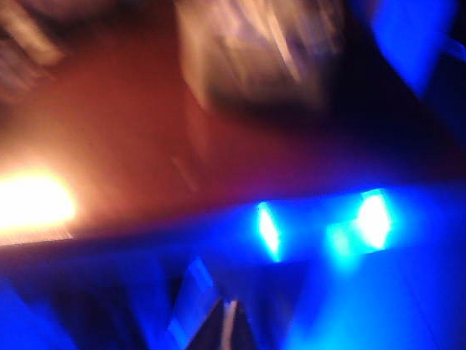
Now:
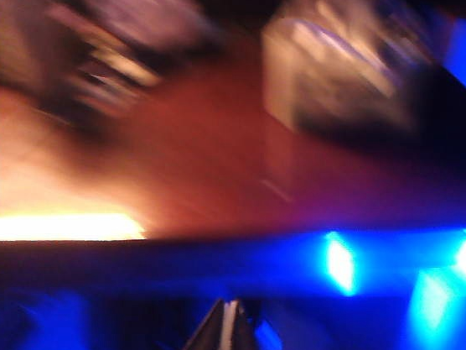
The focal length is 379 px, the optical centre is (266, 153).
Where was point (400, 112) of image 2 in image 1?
[311, 87]
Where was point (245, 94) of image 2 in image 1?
[159, 64]
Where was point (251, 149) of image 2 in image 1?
[164, 133]
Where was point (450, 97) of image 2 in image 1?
[363, 63]
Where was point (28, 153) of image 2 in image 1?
out of view
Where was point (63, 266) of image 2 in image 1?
out of view
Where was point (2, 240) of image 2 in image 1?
out of view
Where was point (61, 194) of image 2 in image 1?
out of view
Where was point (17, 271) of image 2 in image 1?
out of view
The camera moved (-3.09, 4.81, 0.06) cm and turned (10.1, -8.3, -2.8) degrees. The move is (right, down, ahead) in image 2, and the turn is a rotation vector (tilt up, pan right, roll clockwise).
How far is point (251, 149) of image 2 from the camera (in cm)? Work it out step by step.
Match in image 1: (164, 133)
Lens distortion: small
Corrected for the turn = (164, 133) rotated by (-10.1, 8.3, 2.8) degrees = (220, 196)
Shift in y = 196 - 149 = 47 px
Pixels from centre = 196 - 153 = 43 px
Depth = (focal length * move down - pixels from centre * move ahead) / shift = (379 * 4.81 - 43 * 0.06) / 47 = (1822.99 - 2.58) / 47 = 1820.41 / 47 = 38.7 cm
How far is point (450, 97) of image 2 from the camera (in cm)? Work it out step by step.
Match in image 1: (363, 63)
Lens distortion: small
Corrected for the turn = (363, 63) rotated by (-10.1, 8.3, 2.8) degrees = (424, 135)
Shift in y = 135 - 97 = 38 px
Pixels from centre = 135 - 153 = -18 px
Depth = (focal length * move down - pixels from centre * move ahead) / shift = (379 * 4.81 - (-18) * 0.06) / 38 = (1822.99 - (-1.08)) / 38 = 1824.07 / 38 = 48.0 cm
